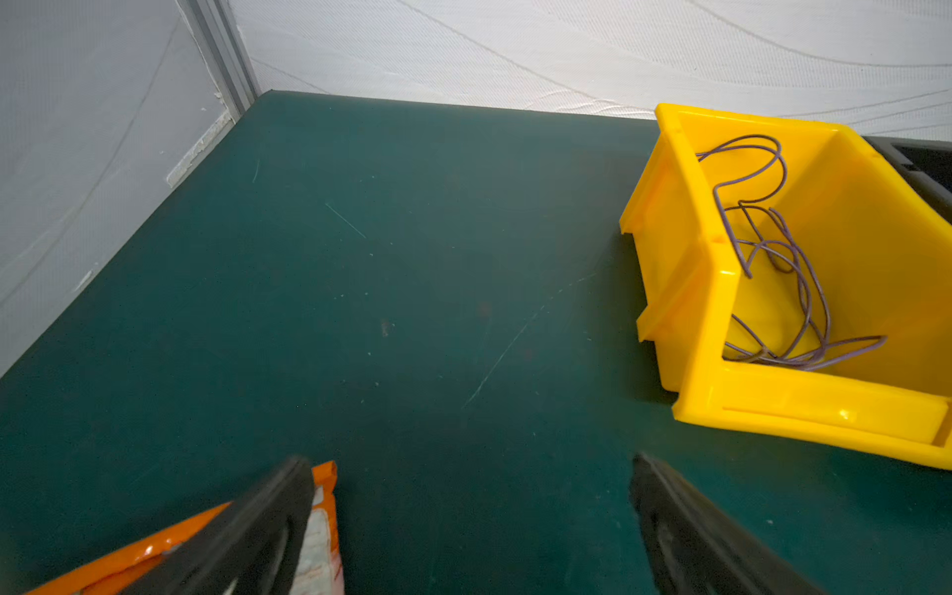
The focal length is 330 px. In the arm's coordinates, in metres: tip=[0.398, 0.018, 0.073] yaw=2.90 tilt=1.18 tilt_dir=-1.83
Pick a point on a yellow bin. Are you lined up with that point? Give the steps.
Yellow bin: at (818, 405)
Going straight down, the gripper lands at: (464, 515)
Error right in the picture: about 0.150 m
Error up in the picture: about 0.032 m
Picture right, in the arm's axes = (cos(yaw), sin(yaw)) = (cos(2.90), sin(2.90)) = (-0.971, 0.239)
Picture up, in the arm's axes = (-sin(yaw), cos(yaw)) = (-0.239, -0.971)
Move = error right * picture right + error up * picture up = 0.150 * (-0.971, 0.239) + 0.032 * (-0.239, -0.971) = (-0.153, 0.005) m
Goal = tip + move = (0.398, 0.018) + (-0.153, 0.005) = (0.245, 0.023) m
Distance to move = sqrt((-0.153)^2 + 0.005^2) = 0.153 m
Lined up (within 0.02 m)? 0.153 >= 0.02, so no
